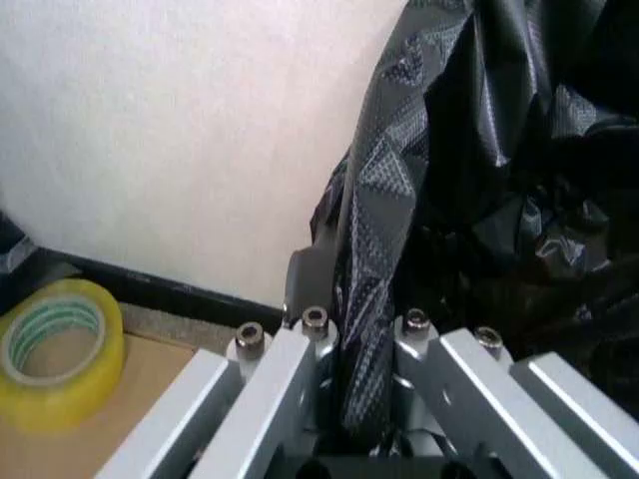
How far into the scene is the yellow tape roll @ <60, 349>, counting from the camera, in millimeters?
About 355 mm.
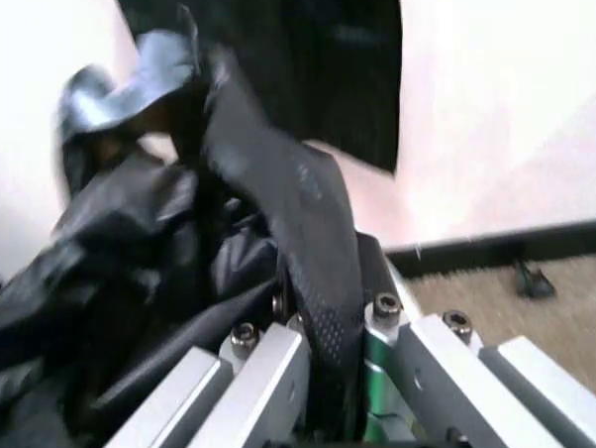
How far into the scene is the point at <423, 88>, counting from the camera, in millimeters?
About 393 mm.
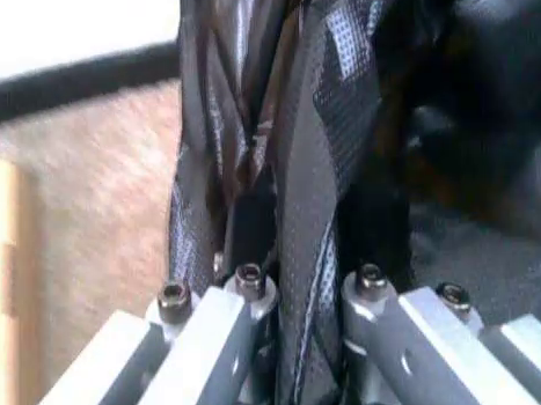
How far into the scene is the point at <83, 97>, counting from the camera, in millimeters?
About 428 mm.
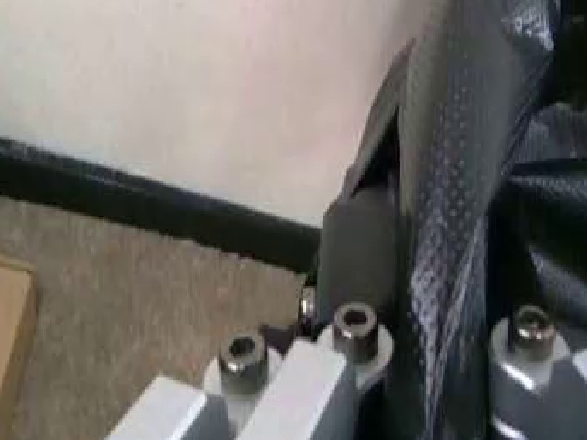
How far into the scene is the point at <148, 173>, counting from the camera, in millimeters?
About 488 mm.
